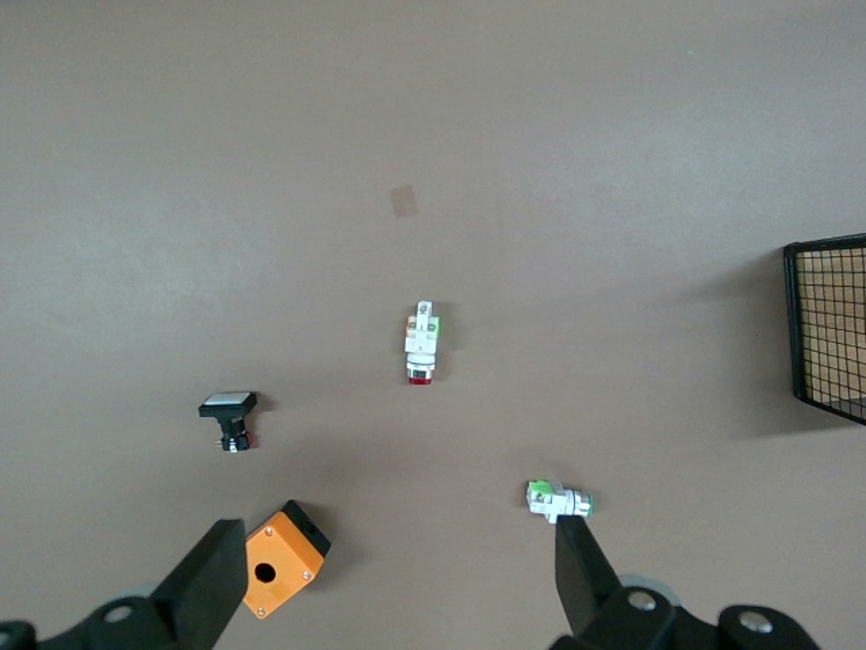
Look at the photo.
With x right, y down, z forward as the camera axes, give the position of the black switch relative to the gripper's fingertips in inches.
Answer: -8.0, 0.9, 14.6
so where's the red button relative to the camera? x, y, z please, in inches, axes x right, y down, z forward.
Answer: -0.6, 0.6, 20.2
